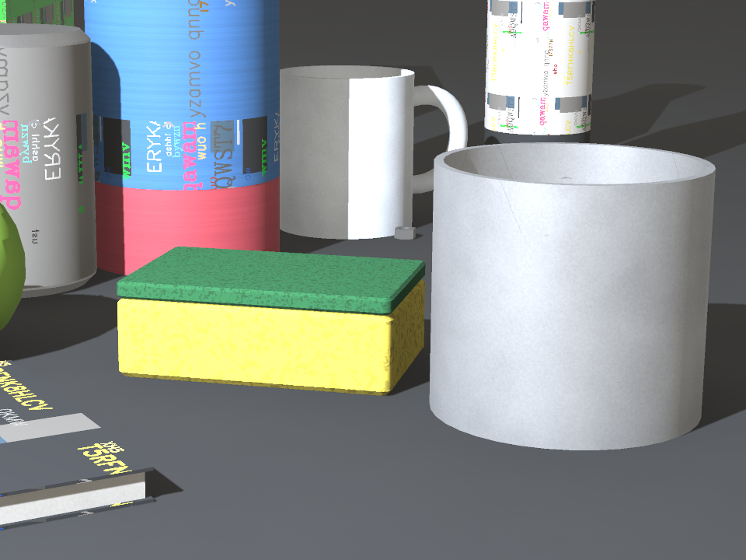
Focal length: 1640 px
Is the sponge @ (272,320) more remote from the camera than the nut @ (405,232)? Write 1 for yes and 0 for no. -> 0
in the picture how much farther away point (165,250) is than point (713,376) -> Roughly 14.0 centimetres
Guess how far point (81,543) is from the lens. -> Roughly 42.8 centimetres
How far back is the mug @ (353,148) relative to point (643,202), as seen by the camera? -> Roughly 31.7 centimetres
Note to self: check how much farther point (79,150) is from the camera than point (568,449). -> Roughly 18.8 centimetres
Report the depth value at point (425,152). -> Roughly 110.8 centimetres
